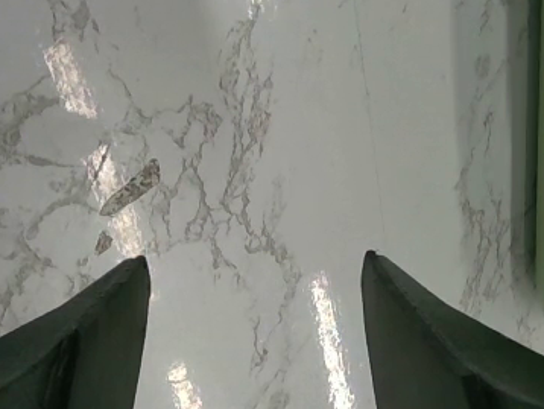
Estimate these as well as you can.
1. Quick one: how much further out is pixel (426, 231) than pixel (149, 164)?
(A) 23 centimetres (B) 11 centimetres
B
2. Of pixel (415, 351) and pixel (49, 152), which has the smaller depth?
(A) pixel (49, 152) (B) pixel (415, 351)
B
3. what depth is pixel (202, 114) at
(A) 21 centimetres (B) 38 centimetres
A
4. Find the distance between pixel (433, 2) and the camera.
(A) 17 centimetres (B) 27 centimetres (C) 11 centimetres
B
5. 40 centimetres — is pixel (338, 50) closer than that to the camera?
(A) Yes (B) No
A
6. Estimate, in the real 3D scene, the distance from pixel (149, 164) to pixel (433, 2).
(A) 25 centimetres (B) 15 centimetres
B
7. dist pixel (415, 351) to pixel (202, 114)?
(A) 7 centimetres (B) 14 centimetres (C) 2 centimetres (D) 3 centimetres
B
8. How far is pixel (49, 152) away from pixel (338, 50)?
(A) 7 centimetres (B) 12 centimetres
B
